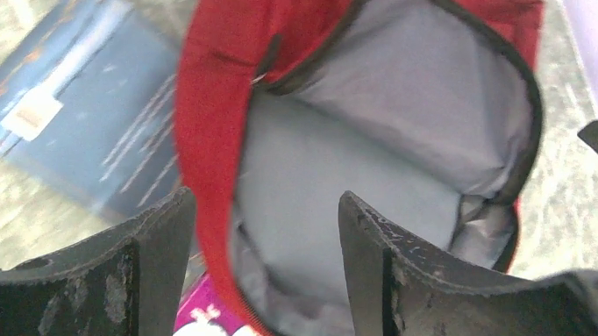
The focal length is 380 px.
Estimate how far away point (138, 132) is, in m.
0.296
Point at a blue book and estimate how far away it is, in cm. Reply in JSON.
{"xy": [78, 132], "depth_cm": 28.3}
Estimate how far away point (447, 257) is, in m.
0.082
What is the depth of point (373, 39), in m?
0.311
